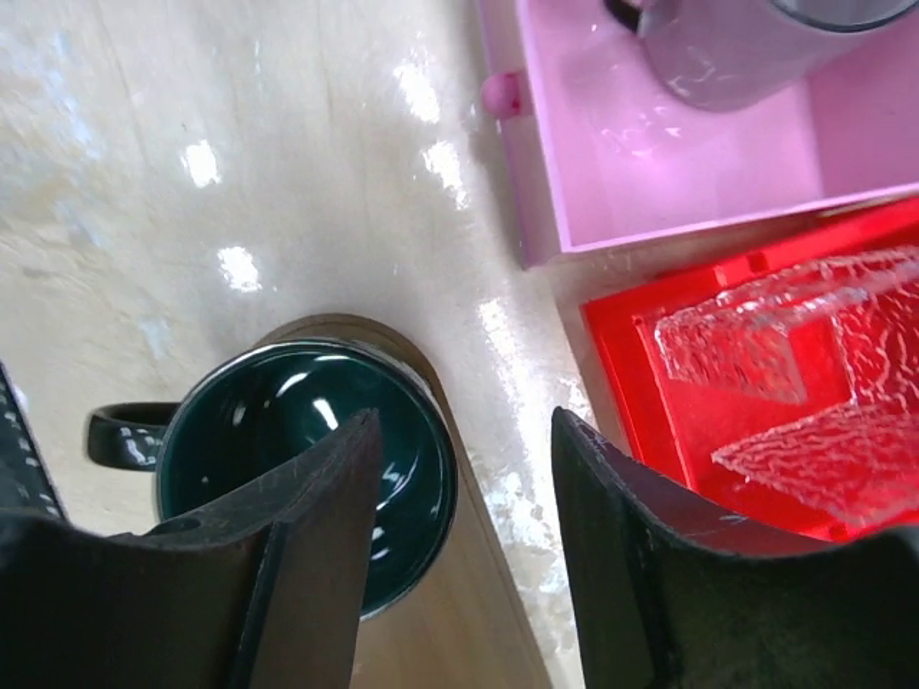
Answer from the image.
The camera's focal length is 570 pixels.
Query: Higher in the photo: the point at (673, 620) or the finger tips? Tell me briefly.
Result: In the photo, the finger tips appear higher than the point at (673, 620).
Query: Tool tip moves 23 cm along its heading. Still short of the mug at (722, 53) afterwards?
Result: No
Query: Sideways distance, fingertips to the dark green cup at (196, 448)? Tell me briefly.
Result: 8.5 cm to the left to line up with the dark green cup at (196, 448).
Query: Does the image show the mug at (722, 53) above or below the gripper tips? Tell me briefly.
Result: The mug at (722, 53) appears above the gripper tips in the image.
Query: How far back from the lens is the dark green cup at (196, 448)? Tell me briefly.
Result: It's 17.7 cm away.
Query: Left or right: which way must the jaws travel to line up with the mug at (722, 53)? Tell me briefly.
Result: Right, that's it.
